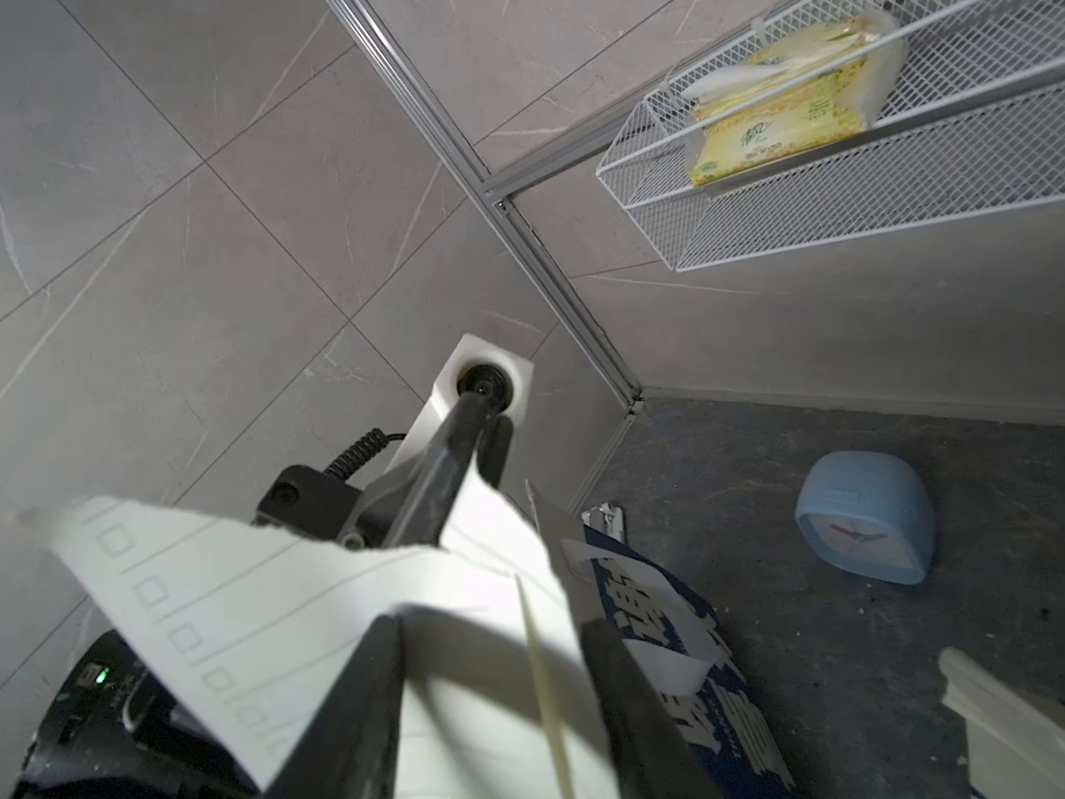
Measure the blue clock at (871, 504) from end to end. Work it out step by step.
Physical size ≈ 10.8 cm
Opposite edges: (852, 573), (886, 454)
Size in the image = √((886 − 852)² + (573 − 454)²) = 124 px
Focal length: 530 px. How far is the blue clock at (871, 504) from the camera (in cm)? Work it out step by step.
Depth = focal length × physical size ÷ size in the image = 530 × 10.8 ÷ 124 = 46.2 cm
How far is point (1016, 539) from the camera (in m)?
0.441
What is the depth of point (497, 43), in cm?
63.0
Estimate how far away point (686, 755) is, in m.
0.069
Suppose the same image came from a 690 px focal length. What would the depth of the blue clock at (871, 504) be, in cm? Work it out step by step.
Depth = focal length × physical size ÷ size in the image = 690 × 10.8 ÷ 124 = 60.1 cm
